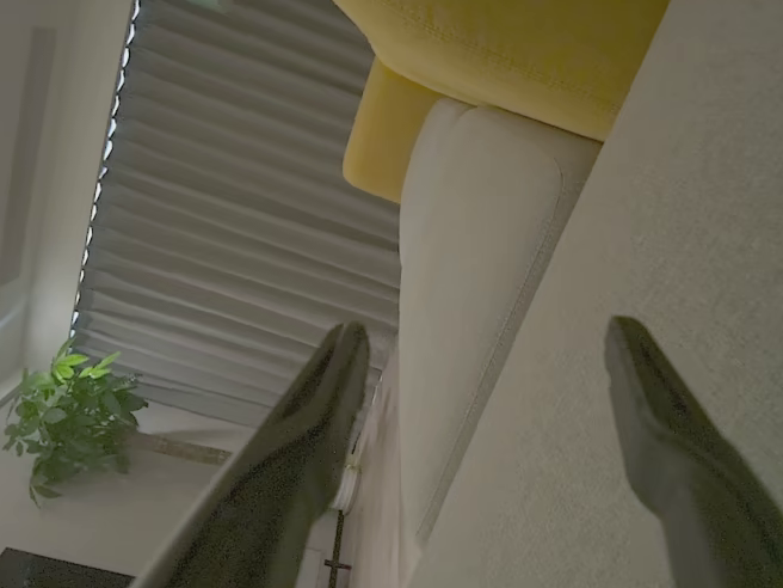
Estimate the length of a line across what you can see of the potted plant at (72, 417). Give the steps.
Real size ~ 64.6 cm
Opposite edges: (52, 362), (91, 469)
Size in pixels = sqrt((91 - 52)**2 + (469 - 362)**2) = 114 px
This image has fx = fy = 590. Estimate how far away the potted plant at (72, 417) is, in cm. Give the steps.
Depth = focal length * real size / size in pixels = 590 * 64.6 / 114 = 334.3 cm
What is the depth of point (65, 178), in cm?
363.3
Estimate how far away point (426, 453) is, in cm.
74.8
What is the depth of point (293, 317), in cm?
408.1
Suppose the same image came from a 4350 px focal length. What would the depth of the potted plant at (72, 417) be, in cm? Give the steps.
Depth = focal length * real size / size in pixels = 4350 * 64.6 / 114 = 2465.0 cm
